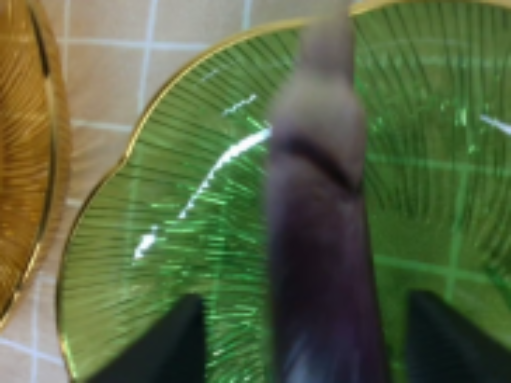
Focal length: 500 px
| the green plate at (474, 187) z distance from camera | 166 mm |
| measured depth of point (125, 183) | 185 mm |
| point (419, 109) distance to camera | 160 mm |
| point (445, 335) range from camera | 89 mm |
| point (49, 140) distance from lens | 230 mm |
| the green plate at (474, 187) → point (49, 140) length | 179 mm |
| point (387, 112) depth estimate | 163 mm |
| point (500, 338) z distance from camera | 166 mm |
